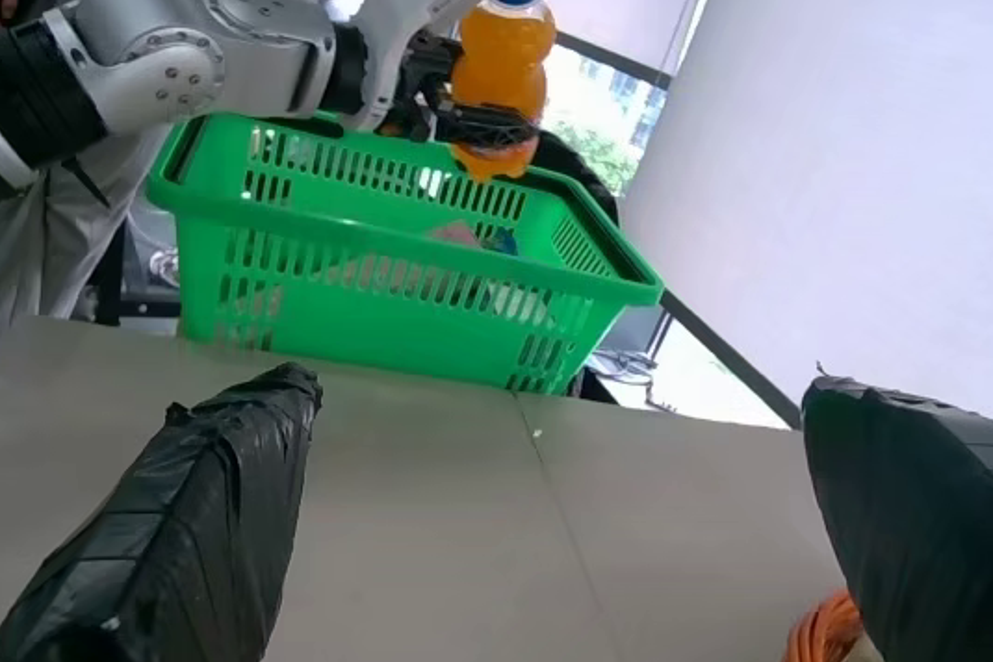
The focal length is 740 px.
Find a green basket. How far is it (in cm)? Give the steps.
Position in the image: (312, 253)
Edges: (177, 217), (659, 293)
Size in the image = √((659 - 177)² + (293 - 217)²) = 488 px
True size ≈ 35.2 cm
Depth = focal length × true size / size in the image = 740 × 35.2 / 488 = 53.4 cm
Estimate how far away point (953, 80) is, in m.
0.801
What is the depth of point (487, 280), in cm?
53.4
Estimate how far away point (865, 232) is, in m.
0.850
